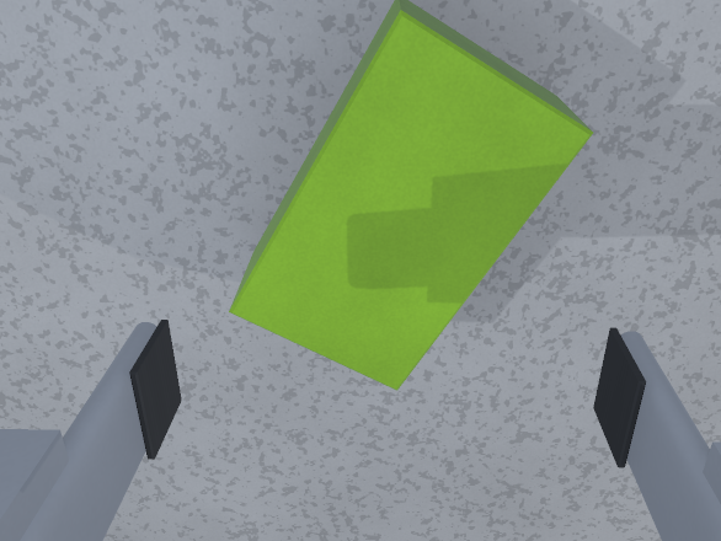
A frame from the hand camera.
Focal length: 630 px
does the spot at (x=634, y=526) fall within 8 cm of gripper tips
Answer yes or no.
no
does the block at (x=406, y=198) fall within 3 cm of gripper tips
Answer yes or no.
no
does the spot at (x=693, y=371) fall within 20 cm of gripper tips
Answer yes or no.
yes
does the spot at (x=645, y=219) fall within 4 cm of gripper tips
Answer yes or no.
no
